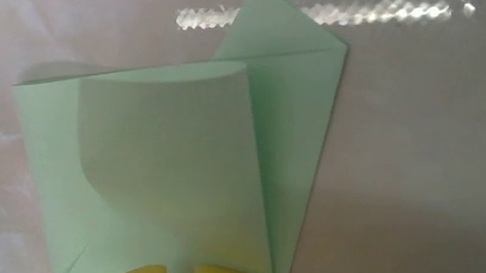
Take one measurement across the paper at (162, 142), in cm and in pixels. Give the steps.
Actual span ≈ 5.8 cm
Edge pixels: (69, 66), (293, 249)
Apparent span = sqrt((293 - 69)^2 + (249 - 66)^2) = 289 px
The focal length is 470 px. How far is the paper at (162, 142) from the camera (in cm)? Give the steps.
Depth = focal length * actual span / apparent span = 470 * 5.8 / 289 = 9.4 cm
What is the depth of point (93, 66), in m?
0.10
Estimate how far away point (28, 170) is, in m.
0.12
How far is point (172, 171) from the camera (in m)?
0.09
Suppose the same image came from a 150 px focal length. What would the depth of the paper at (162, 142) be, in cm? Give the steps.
Depth = focal length * actual span / apparent span = 150 * 5.8 / 289 = 3.0 cm
